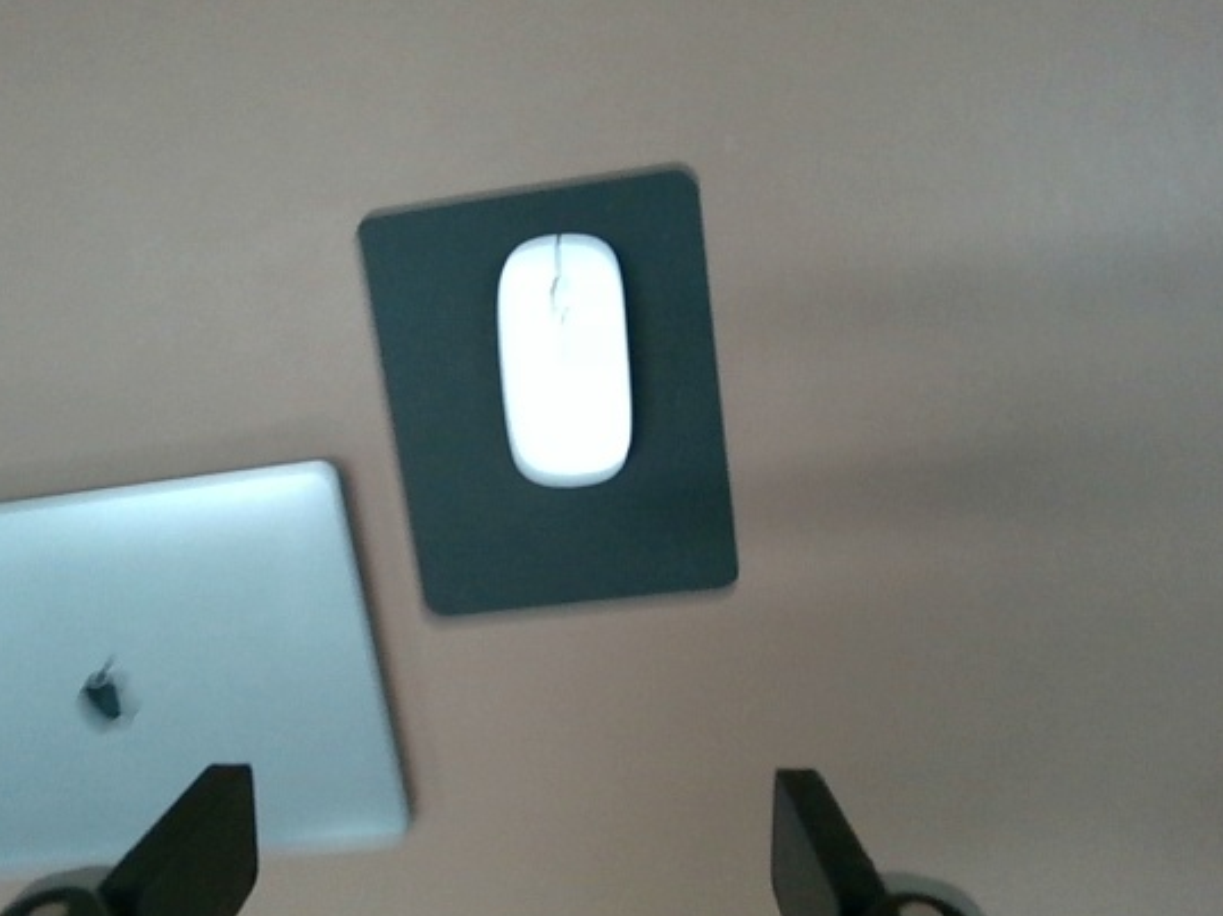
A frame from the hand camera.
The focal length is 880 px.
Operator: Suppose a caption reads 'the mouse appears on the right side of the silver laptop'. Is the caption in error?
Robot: no
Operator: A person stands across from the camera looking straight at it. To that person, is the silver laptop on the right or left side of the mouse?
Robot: right
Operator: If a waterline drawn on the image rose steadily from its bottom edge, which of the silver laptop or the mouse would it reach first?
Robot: the silver laptop
